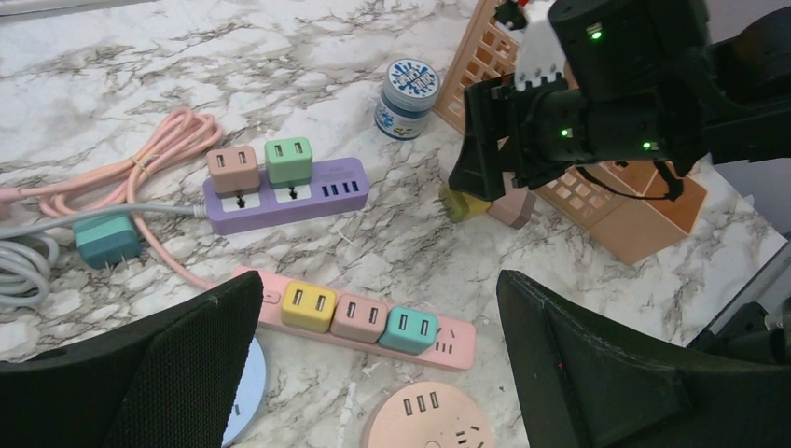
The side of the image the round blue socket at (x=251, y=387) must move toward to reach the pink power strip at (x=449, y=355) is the right.
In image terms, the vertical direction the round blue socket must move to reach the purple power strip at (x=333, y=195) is up.
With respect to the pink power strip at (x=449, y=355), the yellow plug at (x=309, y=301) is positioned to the left in the frame.
